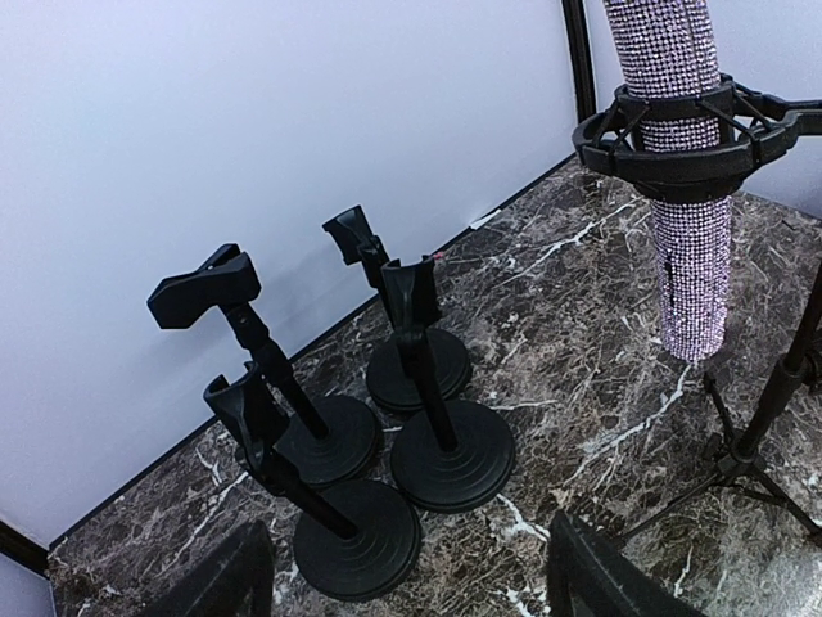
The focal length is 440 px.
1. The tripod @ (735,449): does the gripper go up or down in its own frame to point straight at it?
Down
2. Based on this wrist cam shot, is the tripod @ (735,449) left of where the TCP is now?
No
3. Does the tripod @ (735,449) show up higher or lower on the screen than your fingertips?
Higher
